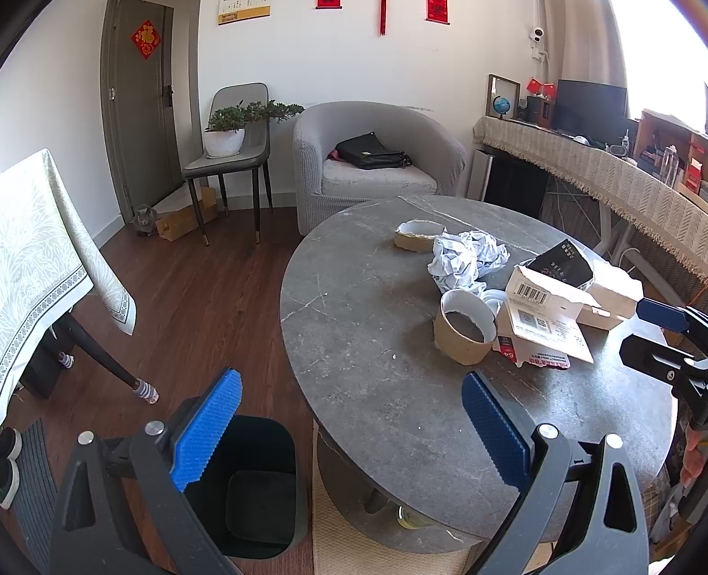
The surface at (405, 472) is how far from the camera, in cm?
12 cm
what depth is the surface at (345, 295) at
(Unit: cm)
23 cm
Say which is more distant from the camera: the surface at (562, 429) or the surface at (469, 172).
the surface at (469, 172)
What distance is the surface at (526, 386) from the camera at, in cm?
16 cm
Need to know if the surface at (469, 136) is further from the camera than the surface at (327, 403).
yep
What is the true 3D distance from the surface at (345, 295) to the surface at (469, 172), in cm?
171 cm
